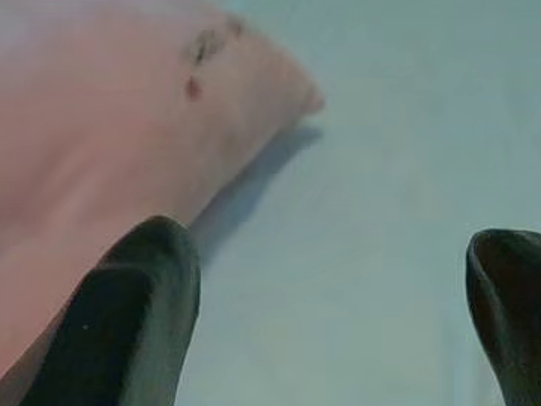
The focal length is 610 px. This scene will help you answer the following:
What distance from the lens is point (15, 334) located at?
0.672 ft

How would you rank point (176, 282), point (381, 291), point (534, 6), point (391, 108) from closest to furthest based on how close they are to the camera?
point (176, 282)
point (381, 291)
point (391, 108)
point (534, 6)

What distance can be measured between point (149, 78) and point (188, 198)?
0.208ft

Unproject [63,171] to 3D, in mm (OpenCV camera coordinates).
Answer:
(-85, -13, 251)

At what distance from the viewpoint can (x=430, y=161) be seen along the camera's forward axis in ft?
1.520

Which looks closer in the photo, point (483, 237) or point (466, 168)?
point (483, 237)

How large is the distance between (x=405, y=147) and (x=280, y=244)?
0.528ft

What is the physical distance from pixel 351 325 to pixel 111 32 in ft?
0.652

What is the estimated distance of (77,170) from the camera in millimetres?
254

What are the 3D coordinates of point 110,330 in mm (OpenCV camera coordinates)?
(-18, 14, 68)

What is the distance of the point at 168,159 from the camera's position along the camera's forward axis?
0.287 meters

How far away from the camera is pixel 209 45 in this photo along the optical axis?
0.350 meters

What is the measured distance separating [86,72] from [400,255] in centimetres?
20.7

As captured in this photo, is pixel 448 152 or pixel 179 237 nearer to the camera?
pixel 179 237

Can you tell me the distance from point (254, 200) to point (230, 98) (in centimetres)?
10.0

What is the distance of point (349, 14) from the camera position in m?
0.796

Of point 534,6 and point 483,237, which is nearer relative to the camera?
point 483,237

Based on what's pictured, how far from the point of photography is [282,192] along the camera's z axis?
0.426m

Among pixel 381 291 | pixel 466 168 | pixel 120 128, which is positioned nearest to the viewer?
pixel 120 128

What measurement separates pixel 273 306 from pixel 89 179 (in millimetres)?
127

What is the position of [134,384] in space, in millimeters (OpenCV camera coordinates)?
(-14, 19, 65)

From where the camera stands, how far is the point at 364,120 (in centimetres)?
52.3

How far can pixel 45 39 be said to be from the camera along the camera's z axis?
29.7 centimetres
